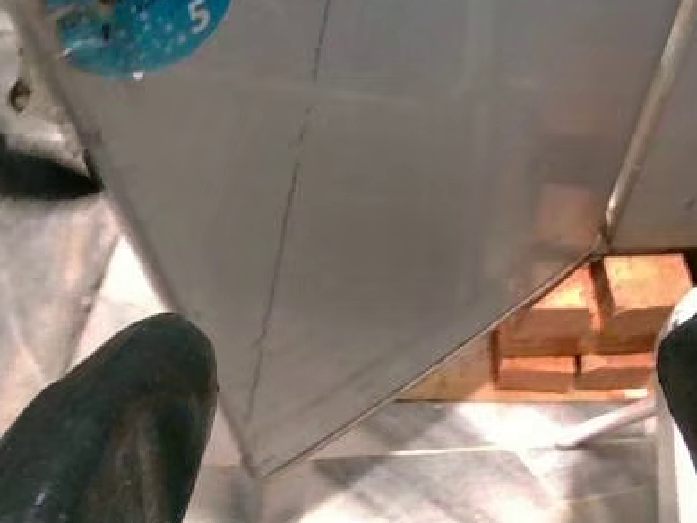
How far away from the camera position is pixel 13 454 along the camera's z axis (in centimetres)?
6.6

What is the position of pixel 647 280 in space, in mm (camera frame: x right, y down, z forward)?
(337, 22, 801)

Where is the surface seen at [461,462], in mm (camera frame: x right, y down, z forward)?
(139, 247, 873)

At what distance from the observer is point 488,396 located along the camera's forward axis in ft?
3.016

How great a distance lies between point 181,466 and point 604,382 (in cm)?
87.5

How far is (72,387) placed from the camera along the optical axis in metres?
0.075

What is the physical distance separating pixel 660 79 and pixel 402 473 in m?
0.526

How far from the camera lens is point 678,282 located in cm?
79.6

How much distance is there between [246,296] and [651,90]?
41.2 cm

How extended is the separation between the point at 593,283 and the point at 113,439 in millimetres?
814

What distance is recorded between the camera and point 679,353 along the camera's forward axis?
9.6 centimetres

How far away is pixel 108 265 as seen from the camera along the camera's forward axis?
1.102 m

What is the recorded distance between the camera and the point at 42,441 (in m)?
0.067

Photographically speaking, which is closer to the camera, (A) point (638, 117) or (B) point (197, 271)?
(B) point (197, 271)

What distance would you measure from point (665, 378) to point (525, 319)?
738 millimetres

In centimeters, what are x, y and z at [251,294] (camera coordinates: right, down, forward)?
(-6.4, 2.3, 49.1)

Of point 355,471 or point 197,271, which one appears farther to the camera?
point 355,471

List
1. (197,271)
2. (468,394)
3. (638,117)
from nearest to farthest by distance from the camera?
(197,271) → (638,117) → (468,394)

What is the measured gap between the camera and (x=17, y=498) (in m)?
0.062

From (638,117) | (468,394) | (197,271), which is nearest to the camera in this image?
(197,271)

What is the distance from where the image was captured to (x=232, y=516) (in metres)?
0.862

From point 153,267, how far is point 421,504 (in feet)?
1.820
